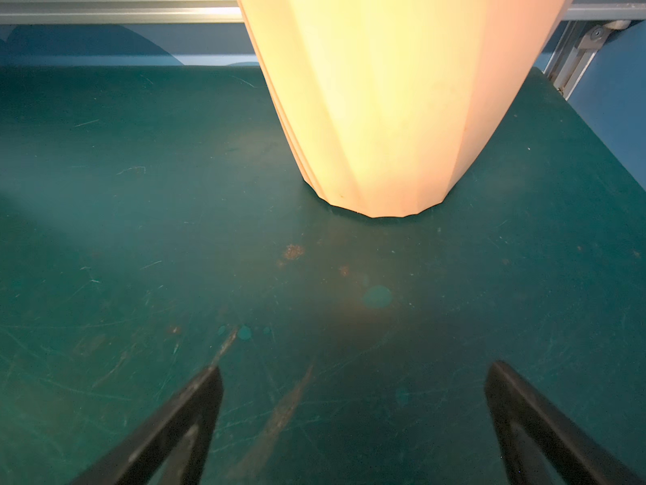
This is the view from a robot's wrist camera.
For the point at (447, 54) versus the point at (640, 231), closer to the camera is the point at (447, 54).
For the point at (331, 228) versus the point at (287, 320), closer to the camera is the point at (287, 320).
For the point at (111, 306) versus the point at (480, 323), closer to the camera is the point at (480, 323).
